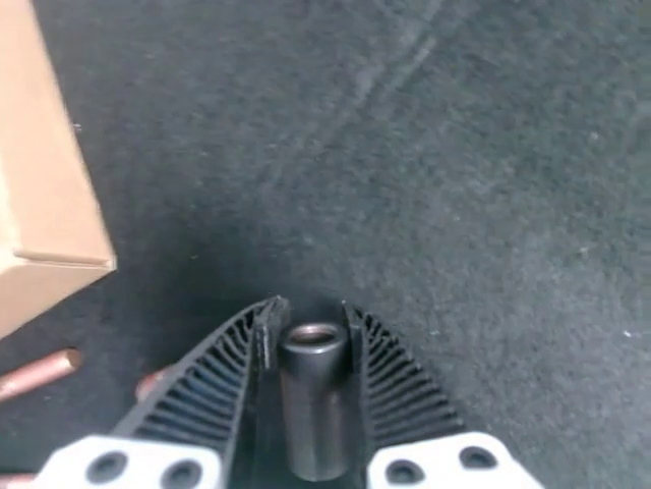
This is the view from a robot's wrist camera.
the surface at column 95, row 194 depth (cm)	19.8
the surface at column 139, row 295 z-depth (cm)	18.6
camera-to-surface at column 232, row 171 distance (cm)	17.2
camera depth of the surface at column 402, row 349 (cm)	10.9
